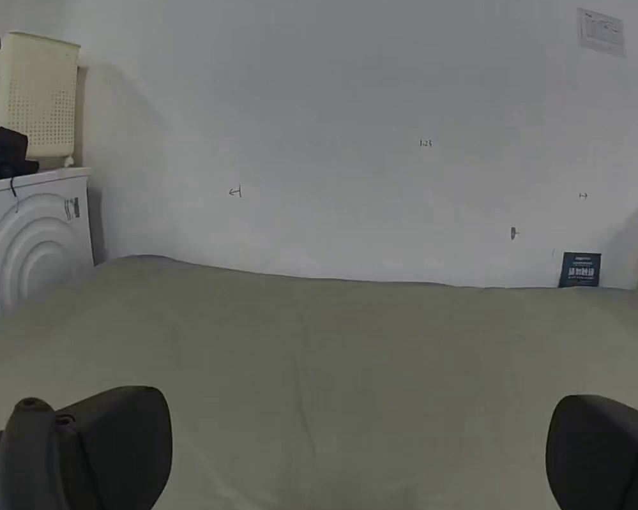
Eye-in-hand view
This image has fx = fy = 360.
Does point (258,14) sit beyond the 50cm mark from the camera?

Yes.

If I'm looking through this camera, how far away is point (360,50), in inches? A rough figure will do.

About 41in.

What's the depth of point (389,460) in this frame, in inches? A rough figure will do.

About 17in.

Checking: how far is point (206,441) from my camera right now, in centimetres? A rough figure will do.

About 46cm.

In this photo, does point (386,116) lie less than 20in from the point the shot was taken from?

No.

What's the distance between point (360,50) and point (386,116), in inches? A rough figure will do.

About 9in.

